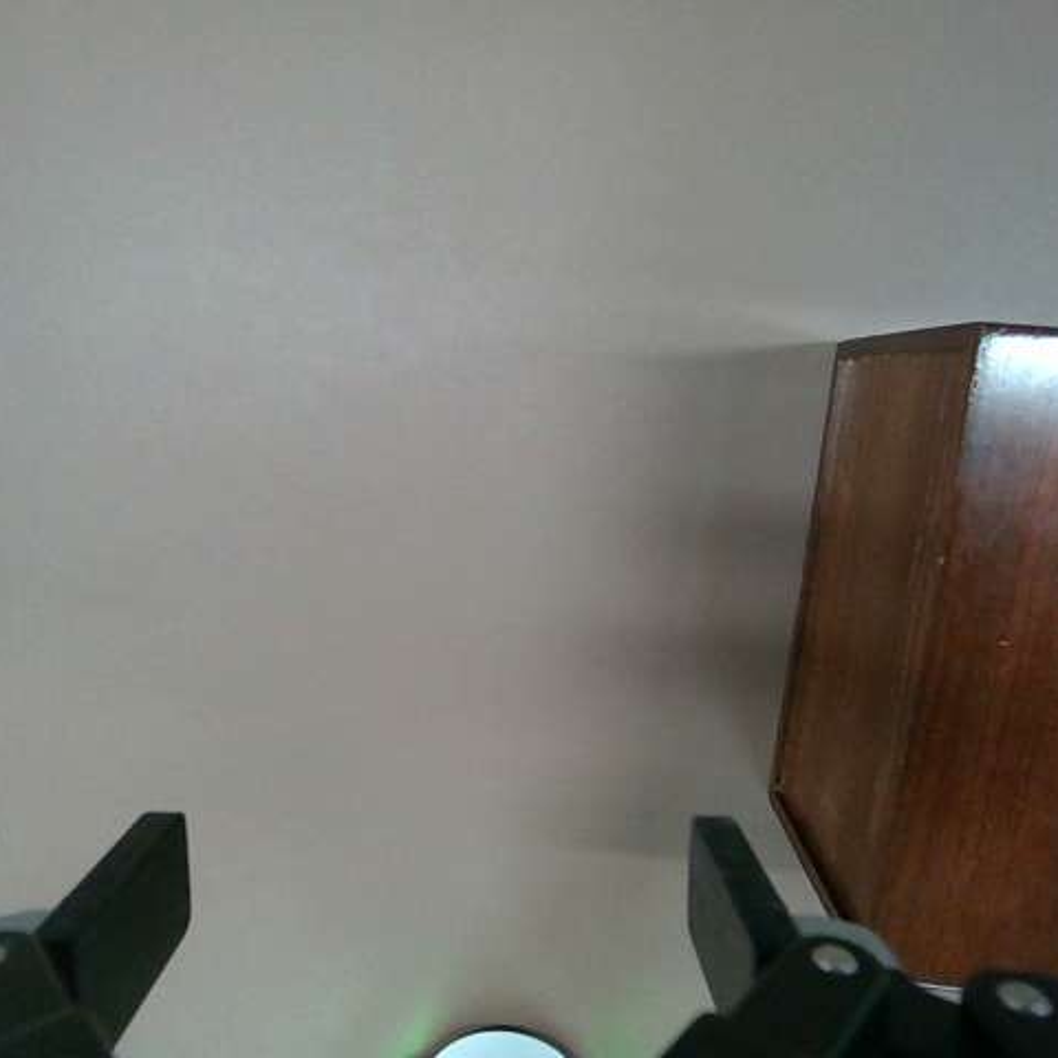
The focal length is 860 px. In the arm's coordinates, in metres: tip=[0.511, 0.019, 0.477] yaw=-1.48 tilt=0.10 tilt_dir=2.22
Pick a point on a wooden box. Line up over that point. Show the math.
Wooden box: pixel (981, 660)
Where the gripper would land: (531, 531)
Gap right in the picture ≈ 0.230 m
Gap up in the picture ≈ -0.037 m
Picture right, in the arm's axes = (cos(yaw), sin(yaw)) = (cos(-1.48), sin(-1.48)) = (0.091, -0.996)
Picture up, in the arm's axes = (-sin(yaw), cos(yaw)) = (0.996, 0.091)
Move = gap right × picture right + gap up × picture up = 0.230 × (0.091, -0.996) + (-0.037) × (0.996, 0.091) = (-0.016, -0.232) m
New position = tip + move = (0.511, 0.019) + (-0.016, -0.232) = (0.495, -0.213) m
Distance to move = √((-0.016)² + (-0.232)²) = 0.233 m
Already lined up (within 0.02 m)? 0.233 ≥ 0.02, so no
